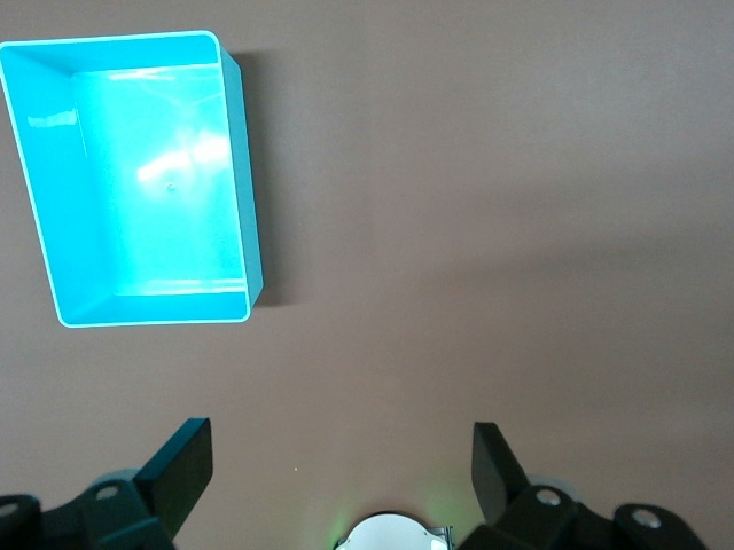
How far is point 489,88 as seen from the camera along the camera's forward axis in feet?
1.840

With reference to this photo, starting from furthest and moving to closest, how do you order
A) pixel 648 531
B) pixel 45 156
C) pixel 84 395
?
pixel 84 395 > pixel 45 156 > pixel 648 531

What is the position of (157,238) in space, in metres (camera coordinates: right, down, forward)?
(-0.300, -0.058, 0.624)

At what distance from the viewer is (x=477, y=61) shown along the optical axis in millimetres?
553

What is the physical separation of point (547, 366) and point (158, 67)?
67.2 centimetres

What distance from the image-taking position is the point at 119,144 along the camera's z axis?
59.3 cm

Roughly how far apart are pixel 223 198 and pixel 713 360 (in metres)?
0.741

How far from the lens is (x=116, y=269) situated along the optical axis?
0.637 meters

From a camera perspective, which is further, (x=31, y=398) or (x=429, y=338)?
(x=31, y=398)

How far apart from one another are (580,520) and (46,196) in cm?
64.8

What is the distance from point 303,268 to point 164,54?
0.311 meters

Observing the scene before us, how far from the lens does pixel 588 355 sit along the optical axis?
2.124 feet

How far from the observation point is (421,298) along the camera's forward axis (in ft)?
2.073

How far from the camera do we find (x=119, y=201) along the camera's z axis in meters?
0.612

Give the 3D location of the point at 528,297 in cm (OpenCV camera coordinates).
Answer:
(22.3, 2.5, 62.8)

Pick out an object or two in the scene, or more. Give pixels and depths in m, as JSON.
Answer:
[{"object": "turquoise bin", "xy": [247, 172], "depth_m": 0.580}]

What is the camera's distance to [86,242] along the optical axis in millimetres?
601

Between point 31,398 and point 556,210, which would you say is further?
point 31,398
